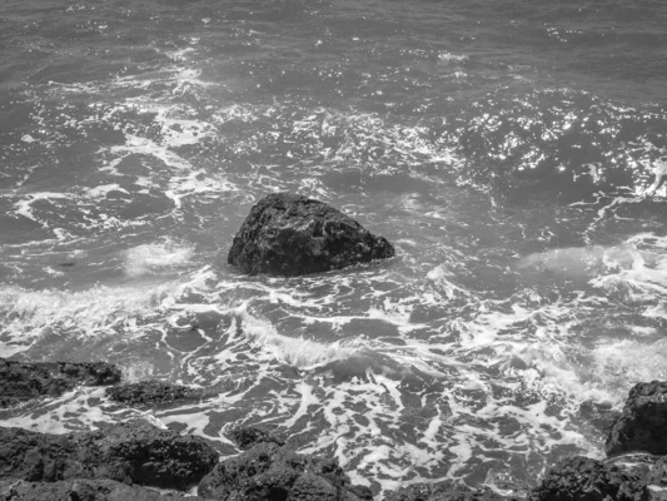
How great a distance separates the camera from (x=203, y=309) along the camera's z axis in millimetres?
10769

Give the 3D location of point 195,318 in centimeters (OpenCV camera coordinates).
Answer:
(-173, 85, 1061)

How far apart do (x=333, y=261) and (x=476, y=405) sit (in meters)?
3.41

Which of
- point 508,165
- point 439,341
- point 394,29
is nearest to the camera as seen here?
point 439,341

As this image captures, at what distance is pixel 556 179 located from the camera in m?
14.7

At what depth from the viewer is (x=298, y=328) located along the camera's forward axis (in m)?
10.2

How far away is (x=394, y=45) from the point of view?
20.3 m

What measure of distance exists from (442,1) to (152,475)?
19.0 metres

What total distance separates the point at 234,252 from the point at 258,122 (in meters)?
5.86

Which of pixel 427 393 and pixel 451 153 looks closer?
pixel 427 393

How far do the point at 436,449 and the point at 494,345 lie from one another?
2105 mm

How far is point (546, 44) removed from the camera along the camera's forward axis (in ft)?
65.7

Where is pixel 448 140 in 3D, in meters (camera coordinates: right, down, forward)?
(2.18, -2.08, 16.03)

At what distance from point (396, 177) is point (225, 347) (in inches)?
232

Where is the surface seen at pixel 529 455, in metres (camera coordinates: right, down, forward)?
(1.84, 1.92, 7.91)

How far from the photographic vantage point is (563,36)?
794 inches

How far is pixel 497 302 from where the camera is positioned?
10.8 m

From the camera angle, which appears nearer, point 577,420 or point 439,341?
point 577,420

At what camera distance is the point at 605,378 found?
909cm

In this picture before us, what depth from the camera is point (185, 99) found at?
60.3 feet

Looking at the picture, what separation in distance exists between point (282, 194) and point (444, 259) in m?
2.47

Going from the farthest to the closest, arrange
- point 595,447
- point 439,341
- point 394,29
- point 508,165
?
point 394,29
point 508,165
point 439,341
point 595,447

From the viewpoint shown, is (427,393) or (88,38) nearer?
(427,393)
